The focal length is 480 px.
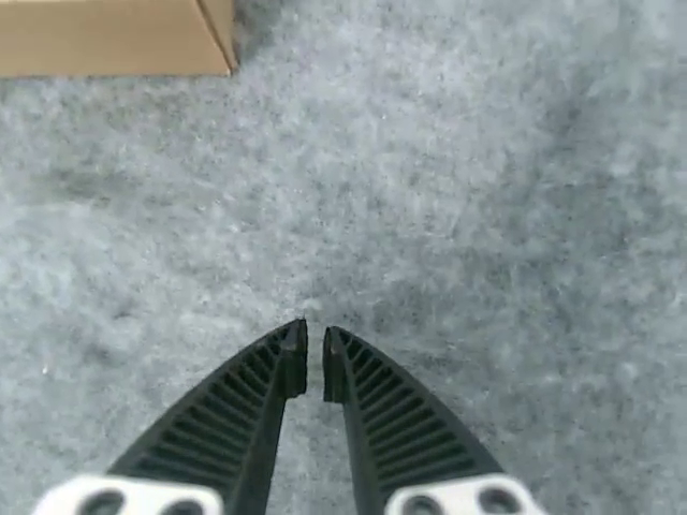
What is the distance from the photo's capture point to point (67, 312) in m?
0.14

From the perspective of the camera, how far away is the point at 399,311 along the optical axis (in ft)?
0.46

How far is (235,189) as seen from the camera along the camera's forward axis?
0.15m

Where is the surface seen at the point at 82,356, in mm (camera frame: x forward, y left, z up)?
(140, 78, -28)

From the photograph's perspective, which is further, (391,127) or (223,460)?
(391,127)

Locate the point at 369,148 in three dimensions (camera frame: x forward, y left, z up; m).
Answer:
(0.147, -0.005, 0.033)

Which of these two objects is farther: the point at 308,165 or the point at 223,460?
the point at 308,165

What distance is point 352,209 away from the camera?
145 millimetres

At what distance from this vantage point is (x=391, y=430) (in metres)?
0.09

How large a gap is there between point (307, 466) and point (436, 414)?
5.8 cm

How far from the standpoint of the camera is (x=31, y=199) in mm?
146

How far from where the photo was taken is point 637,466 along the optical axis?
136 millimetres

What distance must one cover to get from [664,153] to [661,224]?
0.02m

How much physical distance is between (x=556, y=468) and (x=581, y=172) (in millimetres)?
86

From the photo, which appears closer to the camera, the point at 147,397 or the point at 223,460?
the point at 223,460

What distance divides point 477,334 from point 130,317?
10.1 centimetres

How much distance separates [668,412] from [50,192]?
0.19 metres

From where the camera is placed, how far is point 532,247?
0.469 ft

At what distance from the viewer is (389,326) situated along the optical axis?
0.461 ft

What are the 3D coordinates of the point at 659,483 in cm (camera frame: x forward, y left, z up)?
(13.5, -8.6, -6.3)

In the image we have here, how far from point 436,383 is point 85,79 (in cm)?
14.1
